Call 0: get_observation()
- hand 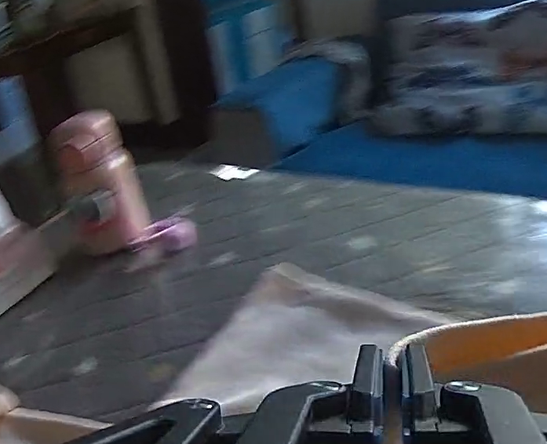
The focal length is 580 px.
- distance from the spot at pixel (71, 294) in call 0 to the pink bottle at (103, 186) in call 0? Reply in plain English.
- Just about 0.12 m.
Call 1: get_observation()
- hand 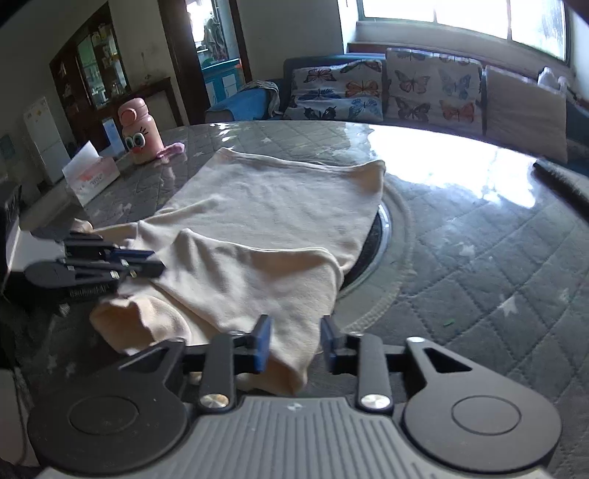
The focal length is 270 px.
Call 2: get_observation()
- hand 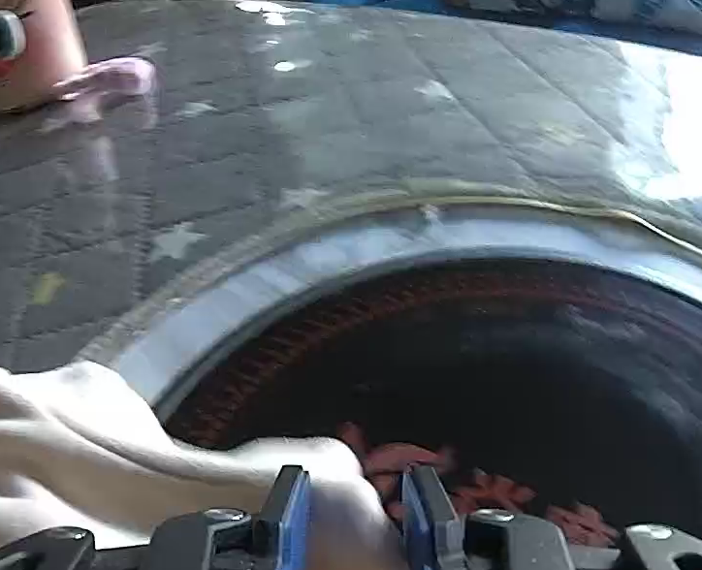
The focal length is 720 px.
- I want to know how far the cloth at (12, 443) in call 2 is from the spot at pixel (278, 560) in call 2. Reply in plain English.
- Estimated: 0.13 m.
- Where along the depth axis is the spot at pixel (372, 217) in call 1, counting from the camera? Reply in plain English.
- I'd estimate 0.30 m.
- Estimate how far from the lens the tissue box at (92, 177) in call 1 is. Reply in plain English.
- Maybe 0.46 m.
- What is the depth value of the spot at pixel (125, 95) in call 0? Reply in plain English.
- Looks like 3.09 m.
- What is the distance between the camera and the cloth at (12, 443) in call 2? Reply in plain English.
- Maybe 0.19 m.
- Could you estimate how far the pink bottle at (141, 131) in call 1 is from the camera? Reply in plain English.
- Roughly 0.49 m from the viewpoint.
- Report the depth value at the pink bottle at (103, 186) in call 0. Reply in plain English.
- Somewhere near 0.62 m.
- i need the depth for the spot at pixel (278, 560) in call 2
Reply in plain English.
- Maybe 0.09 m.
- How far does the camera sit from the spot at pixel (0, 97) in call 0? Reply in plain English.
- Approximately 4.10 m.
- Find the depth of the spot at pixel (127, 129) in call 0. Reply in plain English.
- 3.23 m or so.
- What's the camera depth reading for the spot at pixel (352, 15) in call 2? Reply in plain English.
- Looks like 0.52 m.
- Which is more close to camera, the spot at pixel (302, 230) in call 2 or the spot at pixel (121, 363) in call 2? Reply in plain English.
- The spot at pixel (121, 363) in call 2 is the nearer one.
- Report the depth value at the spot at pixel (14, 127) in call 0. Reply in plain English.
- Approximately 4.10 m.
